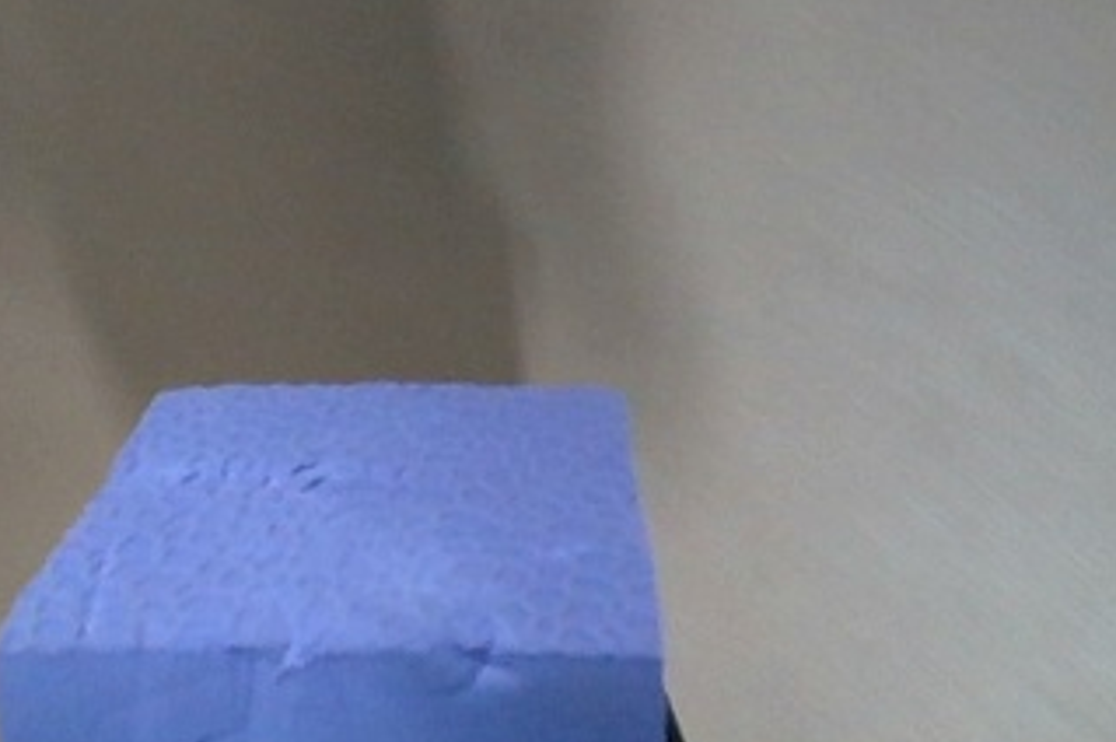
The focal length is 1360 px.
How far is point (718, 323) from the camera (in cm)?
22.1
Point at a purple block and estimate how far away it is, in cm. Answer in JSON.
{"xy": [330, 705], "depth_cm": 11.0}
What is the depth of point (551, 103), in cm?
22.0
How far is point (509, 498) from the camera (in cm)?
13.5
